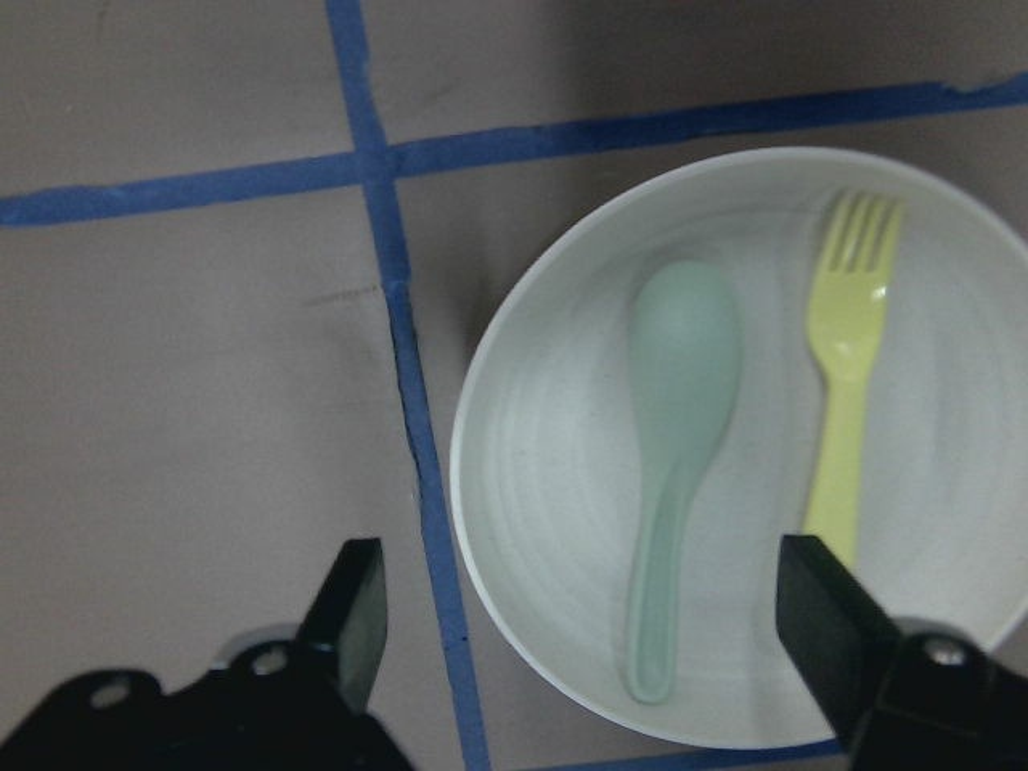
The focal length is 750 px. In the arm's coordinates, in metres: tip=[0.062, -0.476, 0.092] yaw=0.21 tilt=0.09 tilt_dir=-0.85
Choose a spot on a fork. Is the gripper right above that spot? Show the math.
Fork: at (844, 400)
Going straight down, the gripper lands at: (555, 421)
Offset right in the picture ≈ 0.091 m
Offset up in the picture ≈ 0.007 m
Picture right, in the arm's axes = (cos(yaw), sin(yaw)) = (cos(0.21), sin(0.21)) = (0.978, 0.208)
Picture up, in the arm's axes = (-sin(yaw), cos(yaw)) = (-0.208, 0.978)
Move = offset right × picture right + offset up × picture up = 0.091 × (0.978, 0.208) + 0.007 × (-0.208, 0.978) = (0.088, 0.026) m
Goal = tip + move = (0.062, -0.476) + (0.088, 0.026) = (0.150, -0.450) m
Distance to move = √(0.088² + 0.026²) = 0.092 m
Lined up (within 0.02 m)? 0.092 ≥ 0.02, so no
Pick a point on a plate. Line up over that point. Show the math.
Plate: at (546, 482)
Going straight down, the gripper lands at: (555, 421)
Offset right in the picture ≈ -0.004 m
Offset up in the picture ≈ -0.023 m
Picture right, in the arm's axes = (cos(yaw), sin(yaw)) = (cos(0.21), sin(0.21)) = (0.978, 0.208)
Picture up, in the arm's axes = (-sin(yaw), cos(yaw)) = (-0.208, 0.978)
Move = offset right × picture right + offset up × picture up = -0.004 × (0.978, 0.208) + (-0.023) × (-0.208, 0.978) = (0.001, -0.023) m
Goal = tip + move = (0.062, -0.476) + (0.001, -0.023) = (0.063, -0.499) m
Distance to move = √(0.001² + (-0.023)²) = 0.023 m
Lined up before moving (within 0.02 m)? 0.023 ≥ 0.02, so no
